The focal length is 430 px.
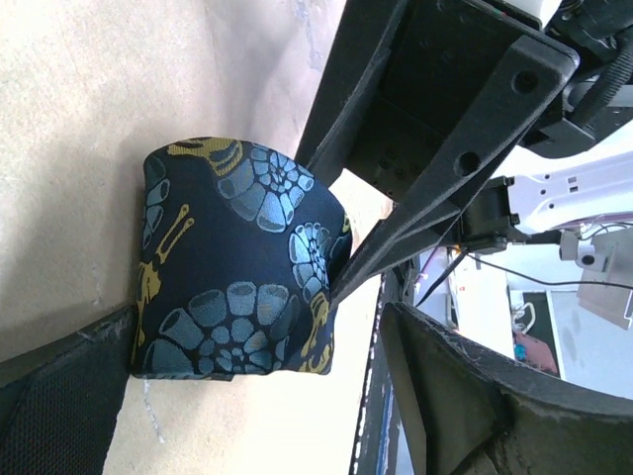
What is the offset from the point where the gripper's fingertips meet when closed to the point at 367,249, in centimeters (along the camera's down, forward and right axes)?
(-2.2, 2.3, 3.7)

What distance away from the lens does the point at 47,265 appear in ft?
0.398

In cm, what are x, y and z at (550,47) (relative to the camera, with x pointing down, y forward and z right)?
(-6.5, 15.0, 8.0)

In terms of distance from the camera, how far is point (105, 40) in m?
0.150

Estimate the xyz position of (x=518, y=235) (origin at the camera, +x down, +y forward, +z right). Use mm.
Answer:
(-3, 510, 236)

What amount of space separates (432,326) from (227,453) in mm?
129

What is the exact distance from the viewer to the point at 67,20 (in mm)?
136

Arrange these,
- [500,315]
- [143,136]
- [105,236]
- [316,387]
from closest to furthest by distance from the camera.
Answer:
[105,236]
[143,136]
[316,387]
[500,315]

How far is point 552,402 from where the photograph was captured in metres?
0.069

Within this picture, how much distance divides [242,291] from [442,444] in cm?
6.7

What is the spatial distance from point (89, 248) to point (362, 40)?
12.6 cm

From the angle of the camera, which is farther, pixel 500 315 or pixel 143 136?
pixel 500 315

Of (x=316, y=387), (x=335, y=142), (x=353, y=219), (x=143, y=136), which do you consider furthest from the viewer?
(x=353, y=219)

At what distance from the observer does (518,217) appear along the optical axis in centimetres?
50.6

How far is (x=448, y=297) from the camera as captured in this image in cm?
96.4

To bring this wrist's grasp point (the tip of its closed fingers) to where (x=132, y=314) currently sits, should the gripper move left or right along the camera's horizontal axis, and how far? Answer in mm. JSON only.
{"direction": "left", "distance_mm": 44}

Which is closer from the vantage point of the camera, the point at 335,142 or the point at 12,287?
the point at 12,287

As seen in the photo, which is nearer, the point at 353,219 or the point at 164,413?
the point at 164,413

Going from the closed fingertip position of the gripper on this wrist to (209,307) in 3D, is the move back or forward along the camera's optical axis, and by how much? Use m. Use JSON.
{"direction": "back", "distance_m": 0.024}

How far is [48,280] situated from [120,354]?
0.031 meters

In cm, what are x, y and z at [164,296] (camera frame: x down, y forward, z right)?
(1.8, 12.6, -4.6)

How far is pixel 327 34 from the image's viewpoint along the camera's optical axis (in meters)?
0.389

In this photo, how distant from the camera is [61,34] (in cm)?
13.3

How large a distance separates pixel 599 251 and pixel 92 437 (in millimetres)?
1099

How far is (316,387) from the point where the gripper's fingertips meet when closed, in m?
0.169

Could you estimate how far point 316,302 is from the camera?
0.468 ft

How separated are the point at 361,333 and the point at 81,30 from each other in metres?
0.331
